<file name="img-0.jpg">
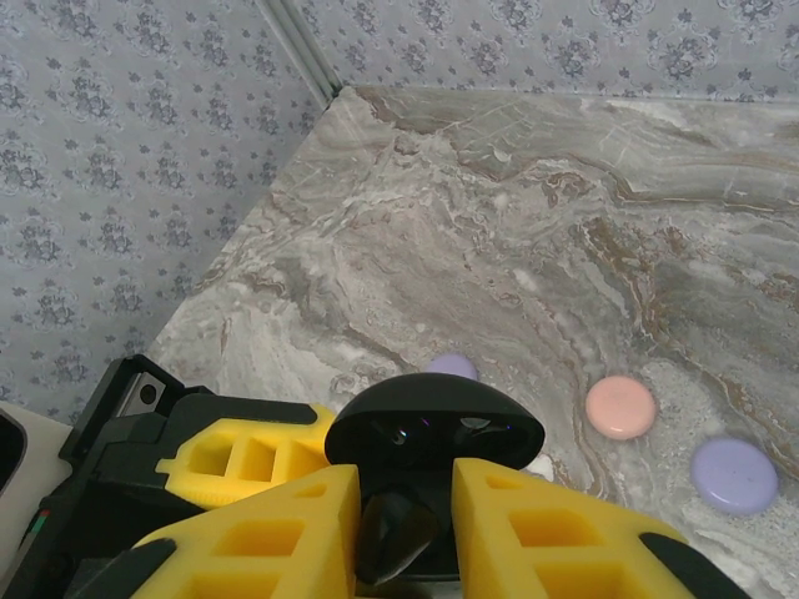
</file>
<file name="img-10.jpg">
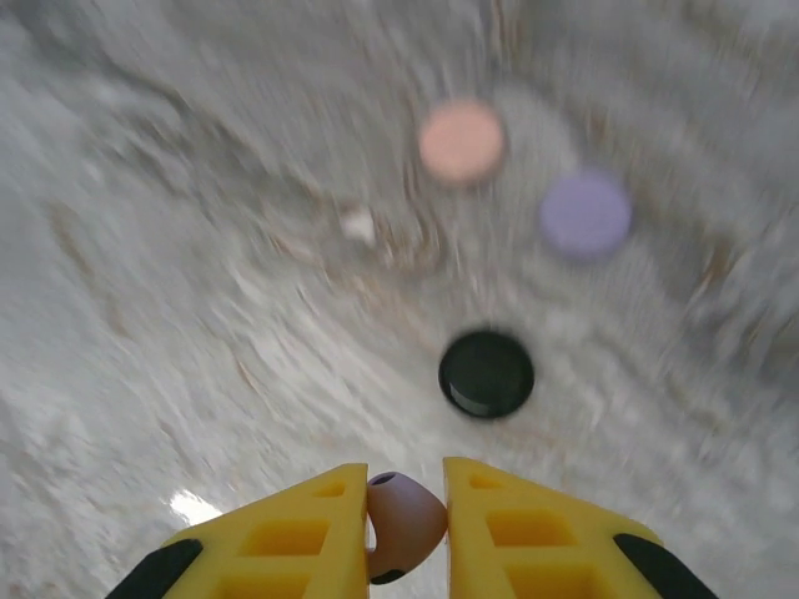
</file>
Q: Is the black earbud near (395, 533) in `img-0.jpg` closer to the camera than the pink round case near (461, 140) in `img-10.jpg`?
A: Yes
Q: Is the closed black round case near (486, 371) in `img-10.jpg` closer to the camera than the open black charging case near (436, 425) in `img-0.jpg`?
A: No
